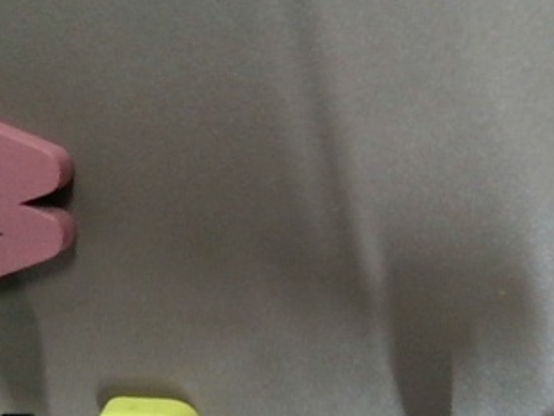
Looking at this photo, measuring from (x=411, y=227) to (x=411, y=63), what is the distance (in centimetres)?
3.5

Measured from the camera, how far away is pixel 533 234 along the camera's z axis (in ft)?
0.48

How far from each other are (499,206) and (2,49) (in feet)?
0.36

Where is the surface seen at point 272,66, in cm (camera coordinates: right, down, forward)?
(-0.1, -3.0, 14.4)

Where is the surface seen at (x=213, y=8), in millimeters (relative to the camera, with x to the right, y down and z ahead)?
(-13, -42, 143)

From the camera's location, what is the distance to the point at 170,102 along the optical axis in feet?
0.48

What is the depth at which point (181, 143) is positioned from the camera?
149mm

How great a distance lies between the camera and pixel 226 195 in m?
0.15

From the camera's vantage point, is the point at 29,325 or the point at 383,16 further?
the point at 29,325

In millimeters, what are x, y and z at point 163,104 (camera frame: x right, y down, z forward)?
(-24, -22, 148)

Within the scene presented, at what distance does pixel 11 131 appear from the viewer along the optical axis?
0.15m

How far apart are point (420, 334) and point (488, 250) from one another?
0.02 metres

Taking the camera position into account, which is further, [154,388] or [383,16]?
[154,388]

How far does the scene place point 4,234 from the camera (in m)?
0.15

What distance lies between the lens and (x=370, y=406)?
0.16 meters

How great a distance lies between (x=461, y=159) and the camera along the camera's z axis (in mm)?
144

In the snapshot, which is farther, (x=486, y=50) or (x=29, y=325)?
(x=29, y=325)

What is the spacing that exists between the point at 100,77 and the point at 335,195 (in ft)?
0.18

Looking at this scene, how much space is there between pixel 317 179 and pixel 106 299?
5.5 centimetres

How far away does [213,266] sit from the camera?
0.15 m

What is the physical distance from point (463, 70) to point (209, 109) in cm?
5.3
